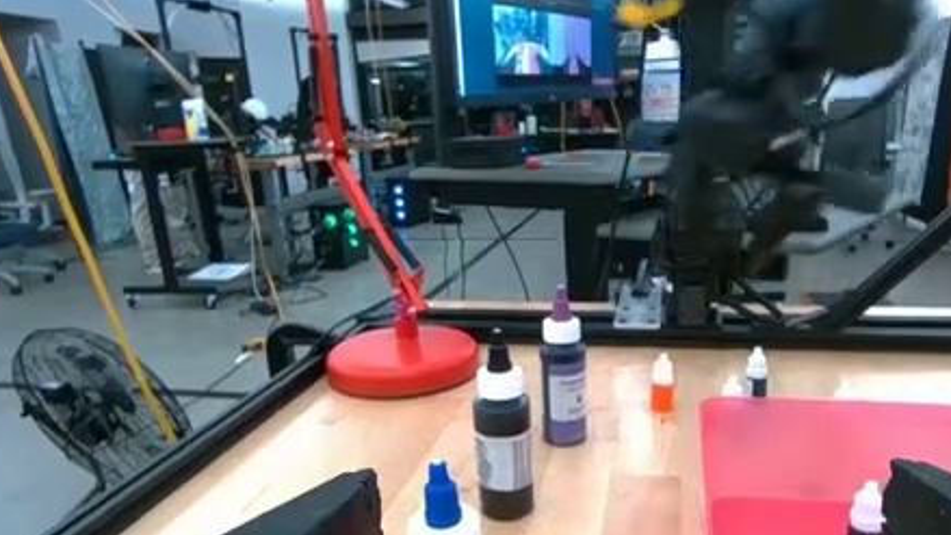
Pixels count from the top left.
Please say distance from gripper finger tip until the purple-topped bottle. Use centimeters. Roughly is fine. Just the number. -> 41
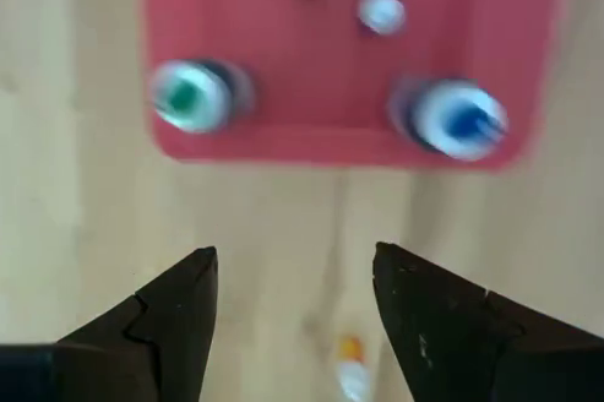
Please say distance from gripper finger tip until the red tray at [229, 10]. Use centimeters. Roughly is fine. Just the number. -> 19
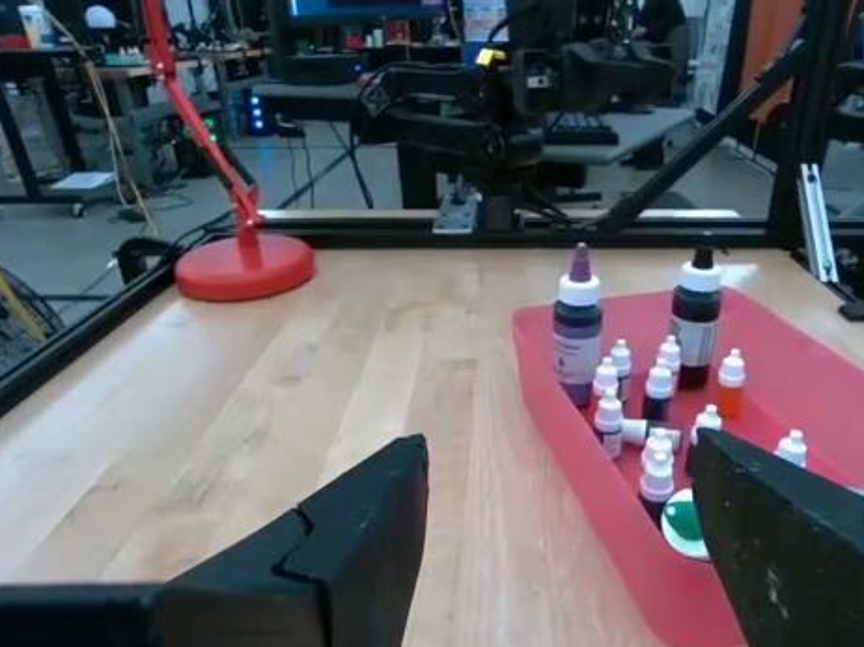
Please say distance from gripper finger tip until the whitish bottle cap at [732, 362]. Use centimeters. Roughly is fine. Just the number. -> 35
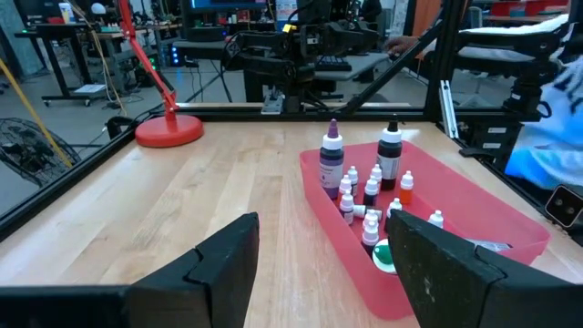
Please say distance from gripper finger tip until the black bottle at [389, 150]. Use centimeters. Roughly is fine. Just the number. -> 36
